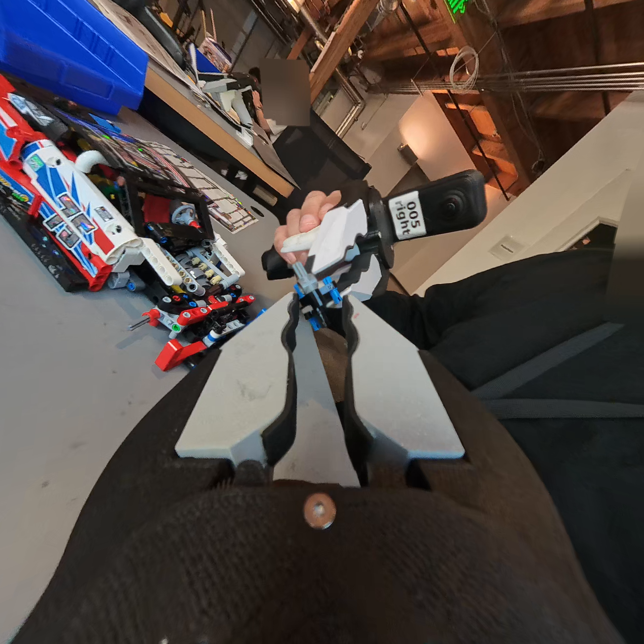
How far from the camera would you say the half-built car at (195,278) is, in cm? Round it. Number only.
21
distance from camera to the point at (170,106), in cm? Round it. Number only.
51
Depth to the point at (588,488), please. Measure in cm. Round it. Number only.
19
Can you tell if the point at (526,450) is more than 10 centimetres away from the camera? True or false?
True.
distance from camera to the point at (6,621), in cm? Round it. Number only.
8
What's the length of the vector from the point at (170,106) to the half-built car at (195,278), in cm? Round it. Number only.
51
